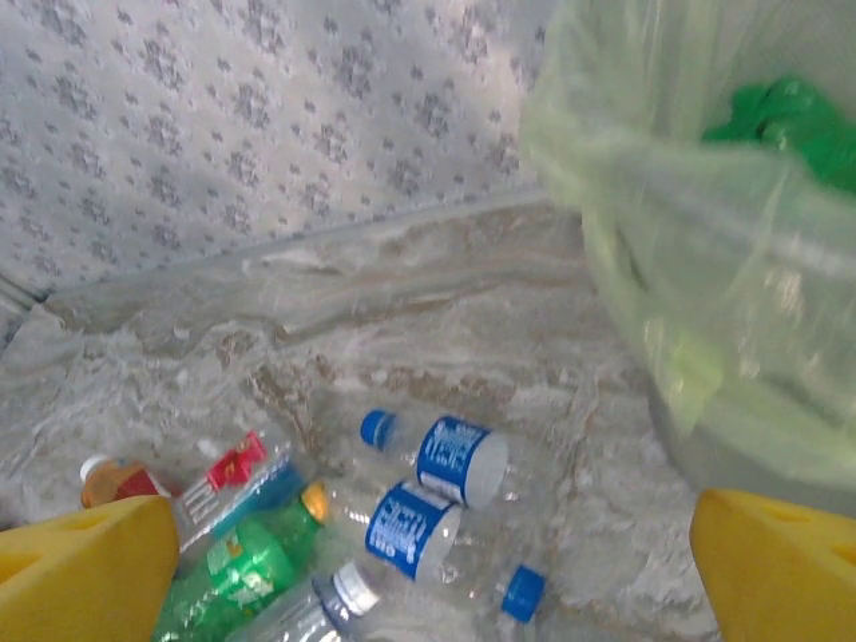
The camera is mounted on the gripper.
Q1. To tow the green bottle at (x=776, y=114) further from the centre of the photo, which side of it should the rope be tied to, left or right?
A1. Right

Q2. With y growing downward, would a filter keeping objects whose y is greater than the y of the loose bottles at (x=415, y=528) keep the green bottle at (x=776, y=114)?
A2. No

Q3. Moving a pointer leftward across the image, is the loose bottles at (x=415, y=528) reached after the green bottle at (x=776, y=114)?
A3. Yes

